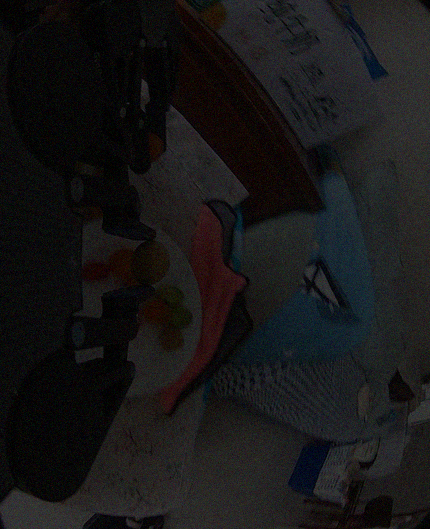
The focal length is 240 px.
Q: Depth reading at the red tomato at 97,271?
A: 22.5cm
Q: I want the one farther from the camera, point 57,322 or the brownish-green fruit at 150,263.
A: the brownish-green fruit at 150,263
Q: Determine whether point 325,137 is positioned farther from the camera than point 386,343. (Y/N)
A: N
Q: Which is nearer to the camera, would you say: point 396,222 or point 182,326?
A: point 182,326
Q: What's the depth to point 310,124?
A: 39.9cm
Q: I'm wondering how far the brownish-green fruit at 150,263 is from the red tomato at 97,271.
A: 11.4cm
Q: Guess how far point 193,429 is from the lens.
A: 28.5cm
